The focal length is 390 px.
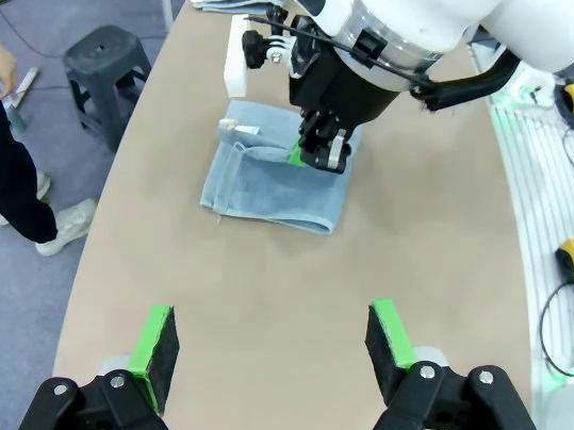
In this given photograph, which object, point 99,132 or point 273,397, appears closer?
point 273,397

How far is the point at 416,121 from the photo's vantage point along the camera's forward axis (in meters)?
0.582

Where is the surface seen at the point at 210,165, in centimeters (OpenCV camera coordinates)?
(-10.4, -6.7, 51.4)

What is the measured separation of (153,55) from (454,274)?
6.238 feet

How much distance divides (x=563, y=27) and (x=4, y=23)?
3.133 m

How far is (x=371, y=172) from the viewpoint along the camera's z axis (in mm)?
529

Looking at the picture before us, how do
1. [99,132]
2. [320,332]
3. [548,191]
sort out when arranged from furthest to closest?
[99,132], [548,191], [320,332]

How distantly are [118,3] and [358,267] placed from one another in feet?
8.083

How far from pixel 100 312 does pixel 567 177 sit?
0.971 meters

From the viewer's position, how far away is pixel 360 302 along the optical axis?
1.454 feet

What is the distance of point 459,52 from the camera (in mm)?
688

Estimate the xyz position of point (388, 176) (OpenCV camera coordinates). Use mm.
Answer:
(142, -54, 529)

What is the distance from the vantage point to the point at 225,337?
412mm

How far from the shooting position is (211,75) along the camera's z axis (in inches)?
23.41

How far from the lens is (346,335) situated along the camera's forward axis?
0.424 meters

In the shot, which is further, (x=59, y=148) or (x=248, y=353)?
(x=59, y=148)

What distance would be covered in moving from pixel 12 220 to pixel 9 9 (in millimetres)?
2290

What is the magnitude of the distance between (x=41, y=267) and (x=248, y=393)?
128.4 centimetres

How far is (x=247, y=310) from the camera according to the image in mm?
429

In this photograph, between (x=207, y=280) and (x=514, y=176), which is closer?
(x=207, y=280)

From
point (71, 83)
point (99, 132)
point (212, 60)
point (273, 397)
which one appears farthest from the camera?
point (99, 132)

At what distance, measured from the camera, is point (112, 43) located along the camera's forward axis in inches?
49.58

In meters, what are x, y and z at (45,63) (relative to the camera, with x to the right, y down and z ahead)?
(-1.395, -0.884, 1.810)
